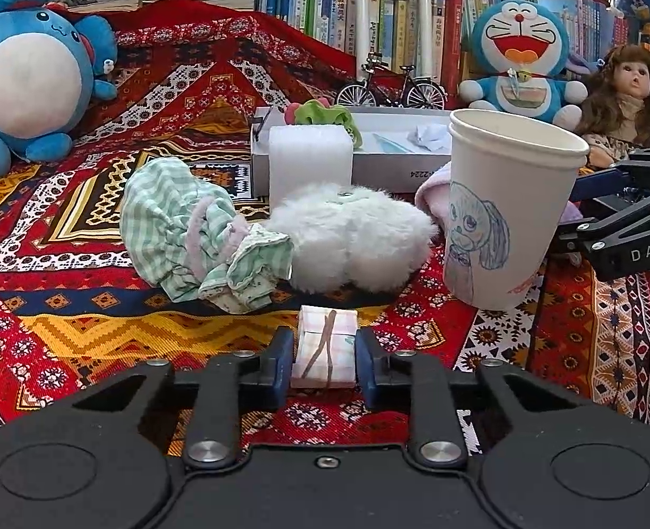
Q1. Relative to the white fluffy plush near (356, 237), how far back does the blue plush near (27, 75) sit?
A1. 10.8 cm.

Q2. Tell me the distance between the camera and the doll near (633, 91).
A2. 43.8 cm.

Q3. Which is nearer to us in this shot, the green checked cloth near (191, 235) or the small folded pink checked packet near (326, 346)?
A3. The small folded pink checked packet.

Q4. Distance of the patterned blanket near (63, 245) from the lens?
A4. 23.7 cm.

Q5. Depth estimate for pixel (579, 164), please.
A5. 15.5 cm.

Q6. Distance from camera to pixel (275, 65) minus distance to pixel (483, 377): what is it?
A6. 43.5 cm.

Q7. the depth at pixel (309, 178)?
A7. 25.0 cm.

